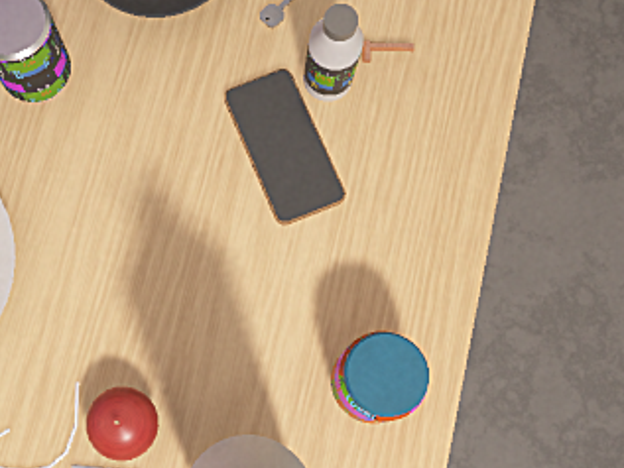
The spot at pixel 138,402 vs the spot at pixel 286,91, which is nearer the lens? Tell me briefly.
The spot at pixel 138,402 is the nearer one.
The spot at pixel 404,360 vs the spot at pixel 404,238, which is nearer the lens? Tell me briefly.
The spot at pixel 404,360 is the nearer one.
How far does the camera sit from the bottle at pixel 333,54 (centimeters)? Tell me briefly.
Roughly 81.0 cm.
